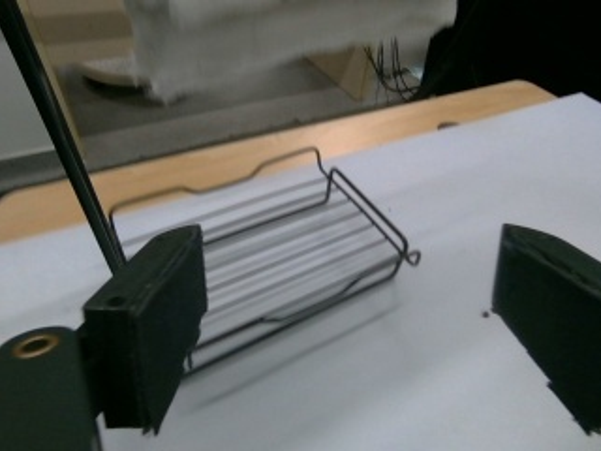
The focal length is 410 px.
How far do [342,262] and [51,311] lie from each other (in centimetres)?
23.2

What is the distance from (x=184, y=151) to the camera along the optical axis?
1484 mm

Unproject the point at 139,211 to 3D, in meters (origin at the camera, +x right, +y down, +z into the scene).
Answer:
(-0.152, -0.013, 0.387)

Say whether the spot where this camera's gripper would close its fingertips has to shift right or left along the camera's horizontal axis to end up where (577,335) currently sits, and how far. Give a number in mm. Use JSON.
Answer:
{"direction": "right", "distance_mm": 38}

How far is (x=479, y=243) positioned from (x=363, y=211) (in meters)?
0.115

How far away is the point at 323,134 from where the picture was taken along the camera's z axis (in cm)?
53.5

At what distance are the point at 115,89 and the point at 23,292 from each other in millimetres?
1676

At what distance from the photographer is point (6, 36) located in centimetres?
11.4

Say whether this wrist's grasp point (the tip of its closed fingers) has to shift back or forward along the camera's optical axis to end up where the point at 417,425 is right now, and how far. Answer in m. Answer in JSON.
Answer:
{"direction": "forward", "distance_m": 0.151}

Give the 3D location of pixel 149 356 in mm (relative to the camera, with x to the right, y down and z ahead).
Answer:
(-25, 22, 68)

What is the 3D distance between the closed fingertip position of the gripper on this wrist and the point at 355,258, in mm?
255

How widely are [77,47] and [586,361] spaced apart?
1.434 m

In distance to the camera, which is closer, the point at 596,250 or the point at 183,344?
the point at 183,344

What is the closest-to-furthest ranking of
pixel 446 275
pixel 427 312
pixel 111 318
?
pixel 111 318 < pixel 427 312 < pixel 446 275

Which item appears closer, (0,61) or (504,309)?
(504,309)

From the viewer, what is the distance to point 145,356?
0.220ft

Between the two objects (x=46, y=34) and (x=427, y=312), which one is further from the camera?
(x=46, y=34)

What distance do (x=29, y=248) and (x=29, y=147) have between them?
3.768ft

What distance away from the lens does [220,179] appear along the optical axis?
45.6 centimetres

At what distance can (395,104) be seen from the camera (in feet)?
5.995

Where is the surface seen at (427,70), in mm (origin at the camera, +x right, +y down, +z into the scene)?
(489, -598, 1561)

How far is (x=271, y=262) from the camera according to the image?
0.354m

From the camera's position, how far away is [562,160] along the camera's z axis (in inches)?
19.72

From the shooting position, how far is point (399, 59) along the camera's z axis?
1803 millimetres

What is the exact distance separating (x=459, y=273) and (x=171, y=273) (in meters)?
0.329

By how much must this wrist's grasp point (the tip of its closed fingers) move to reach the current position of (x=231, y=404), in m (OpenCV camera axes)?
(-0.056, 0.110, 0.153)

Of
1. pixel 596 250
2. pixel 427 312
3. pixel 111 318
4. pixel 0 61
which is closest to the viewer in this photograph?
pixel 111 318
